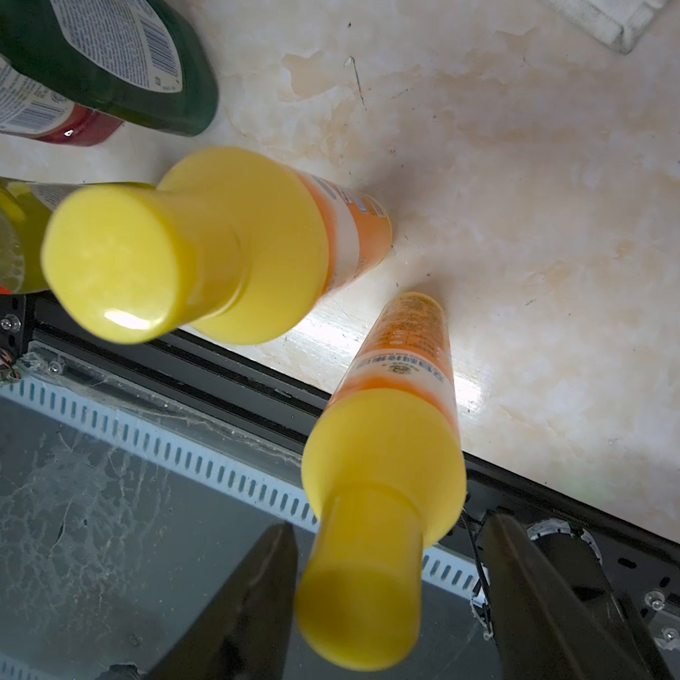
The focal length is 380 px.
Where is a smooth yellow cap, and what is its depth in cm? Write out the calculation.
Location: (357, 593)
Opposite edges: (302, 577), (420, 579)
Size in the image = √((420 − 302)² + (579 − 577)²) = 118 px
Real size ≈ 2.6 cm
Depth = focal length × real size ÷ size in the image = 380 × 2.6 ÷ 118 = 8.4 cm
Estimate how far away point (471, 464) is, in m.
0.339
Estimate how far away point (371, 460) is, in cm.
10.5
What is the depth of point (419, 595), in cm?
8.5
